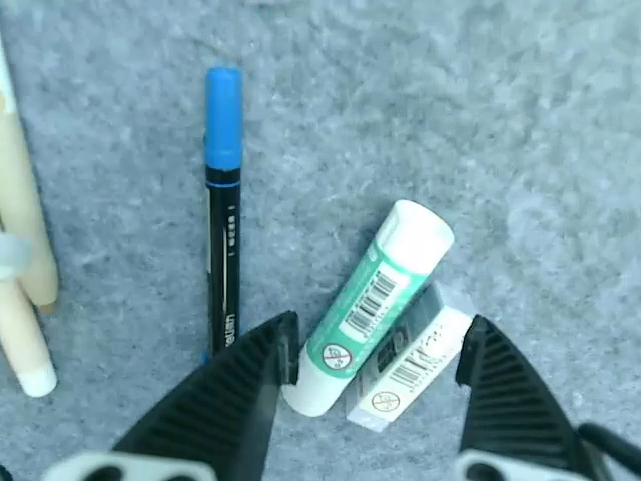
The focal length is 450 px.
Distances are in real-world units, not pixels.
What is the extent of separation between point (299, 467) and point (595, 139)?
0.567 feet

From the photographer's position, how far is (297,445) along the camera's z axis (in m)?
0.19

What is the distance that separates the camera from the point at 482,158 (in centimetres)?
13.1

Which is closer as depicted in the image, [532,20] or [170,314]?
[532,20]

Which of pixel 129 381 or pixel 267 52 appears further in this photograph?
pixel 129 381

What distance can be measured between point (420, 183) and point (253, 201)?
0.166ft

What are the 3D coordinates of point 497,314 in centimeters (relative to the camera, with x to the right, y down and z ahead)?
(5.7, 2.5, 15.6)

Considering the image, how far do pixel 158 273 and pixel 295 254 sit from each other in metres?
0.05

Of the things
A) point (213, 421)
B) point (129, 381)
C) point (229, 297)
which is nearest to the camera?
point (213, 421)

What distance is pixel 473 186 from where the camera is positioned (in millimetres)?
135

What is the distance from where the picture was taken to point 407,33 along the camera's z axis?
0.380 feet

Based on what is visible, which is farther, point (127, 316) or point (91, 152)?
point (127, 316)

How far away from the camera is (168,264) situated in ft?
0.49

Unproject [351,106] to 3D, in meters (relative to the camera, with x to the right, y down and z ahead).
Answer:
(0.005, -0.037, 0.124)

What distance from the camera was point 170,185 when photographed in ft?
0.45

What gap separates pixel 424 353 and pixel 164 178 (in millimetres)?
98

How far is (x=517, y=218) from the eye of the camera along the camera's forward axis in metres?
0.14

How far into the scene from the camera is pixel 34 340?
0.16 m

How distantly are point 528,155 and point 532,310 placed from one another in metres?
0.06

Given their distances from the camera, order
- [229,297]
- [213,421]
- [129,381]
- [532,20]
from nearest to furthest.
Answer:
[213,421]
[532,20]
[229,297]
[129,381]

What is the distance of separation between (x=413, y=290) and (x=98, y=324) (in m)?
0.11

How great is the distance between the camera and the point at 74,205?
0.463 feet

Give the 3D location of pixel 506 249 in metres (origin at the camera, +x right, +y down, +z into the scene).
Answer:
(0.056, 0.003, 0.144)
